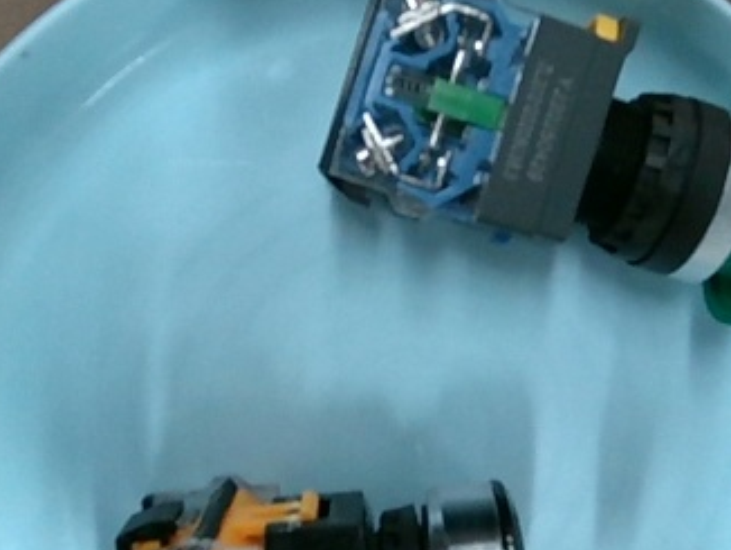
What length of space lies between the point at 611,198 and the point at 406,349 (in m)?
0.05

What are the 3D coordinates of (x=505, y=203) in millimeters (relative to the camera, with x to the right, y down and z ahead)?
(21, -11, 130)

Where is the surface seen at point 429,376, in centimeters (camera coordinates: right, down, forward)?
(1.2, 1.9, 16.2)

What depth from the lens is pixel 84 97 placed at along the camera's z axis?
147 millimetres

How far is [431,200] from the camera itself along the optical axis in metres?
0.13

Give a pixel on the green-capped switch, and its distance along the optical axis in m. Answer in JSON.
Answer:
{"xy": [548, 149], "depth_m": 0.130}

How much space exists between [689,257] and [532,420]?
4.6 cm

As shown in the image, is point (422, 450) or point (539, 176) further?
point (422, 450)

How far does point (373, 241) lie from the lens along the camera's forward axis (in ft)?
0.52

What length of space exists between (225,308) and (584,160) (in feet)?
0.23

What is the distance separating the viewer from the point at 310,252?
158 mm

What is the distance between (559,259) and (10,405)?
0.10 meters

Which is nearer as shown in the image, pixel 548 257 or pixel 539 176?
pixel 539 176

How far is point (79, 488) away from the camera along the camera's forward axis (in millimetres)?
159

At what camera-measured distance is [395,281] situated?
0.523ft

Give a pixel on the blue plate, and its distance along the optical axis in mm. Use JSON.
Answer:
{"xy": [23, 299], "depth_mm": 154}

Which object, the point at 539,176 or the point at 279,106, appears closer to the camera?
the point at 539,176

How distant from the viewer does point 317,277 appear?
15.8 cm

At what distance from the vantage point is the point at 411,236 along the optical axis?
158mm
